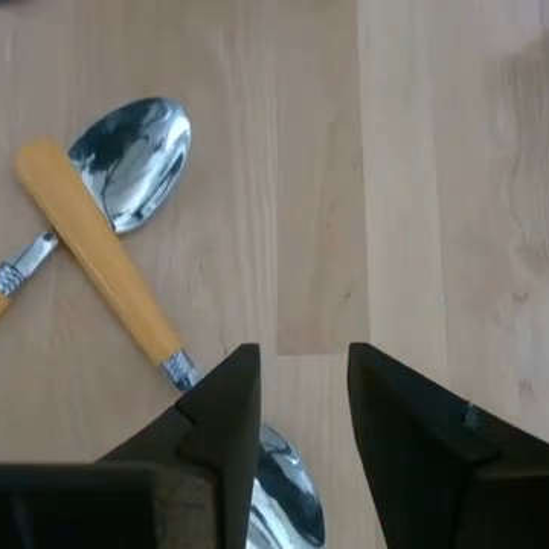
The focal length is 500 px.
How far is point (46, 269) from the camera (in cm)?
18.8
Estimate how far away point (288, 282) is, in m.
0.224
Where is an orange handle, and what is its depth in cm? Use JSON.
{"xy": [44, 168], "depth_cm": 18.4}
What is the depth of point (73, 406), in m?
0.184
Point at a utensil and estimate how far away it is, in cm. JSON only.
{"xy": [122, 138], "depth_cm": 18.9}
